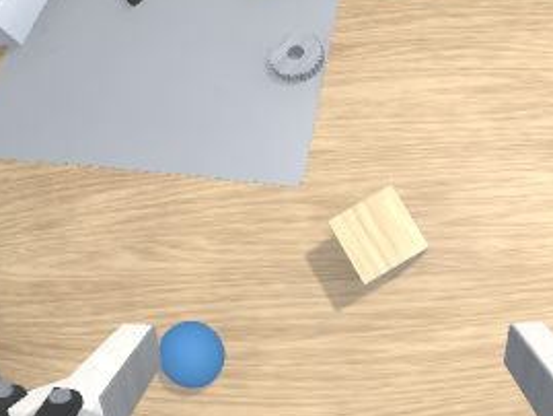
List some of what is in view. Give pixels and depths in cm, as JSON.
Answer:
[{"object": "gear", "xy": [301, 64], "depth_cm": 30.0}, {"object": "ball", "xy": [192, 355], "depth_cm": 23.9}, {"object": "cube", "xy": [379, 237], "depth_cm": 23.2}]

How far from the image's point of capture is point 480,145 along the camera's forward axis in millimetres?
270

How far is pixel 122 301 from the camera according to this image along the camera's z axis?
0.297 m

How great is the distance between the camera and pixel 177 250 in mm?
297

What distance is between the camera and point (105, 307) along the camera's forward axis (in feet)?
0.982

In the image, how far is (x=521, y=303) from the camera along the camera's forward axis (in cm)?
24.1

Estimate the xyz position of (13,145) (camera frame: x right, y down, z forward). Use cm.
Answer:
(-23.1, -5.7, 35.6)

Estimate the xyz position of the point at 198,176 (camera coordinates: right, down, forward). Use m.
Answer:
(-0.053, -0.022, 0.306)

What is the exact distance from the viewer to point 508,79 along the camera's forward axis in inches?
10.90

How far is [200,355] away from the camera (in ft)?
0.789

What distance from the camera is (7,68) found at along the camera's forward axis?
38.4 centimetres

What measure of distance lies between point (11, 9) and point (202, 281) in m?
0.317
